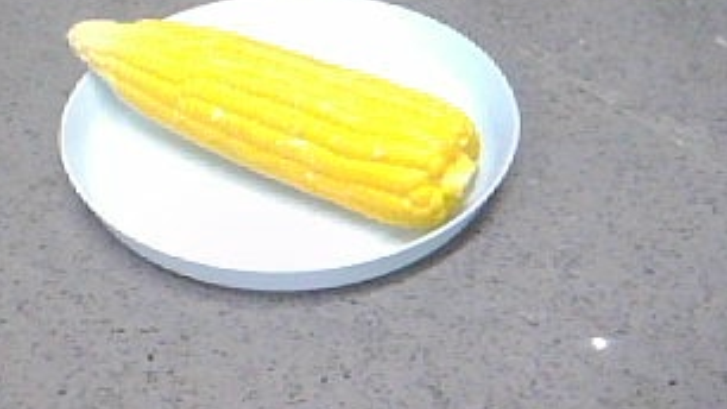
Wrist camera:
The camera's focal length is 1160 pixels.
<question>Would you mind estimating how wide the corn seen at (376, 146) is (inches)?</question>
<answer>About 1.8 inches.</answer>
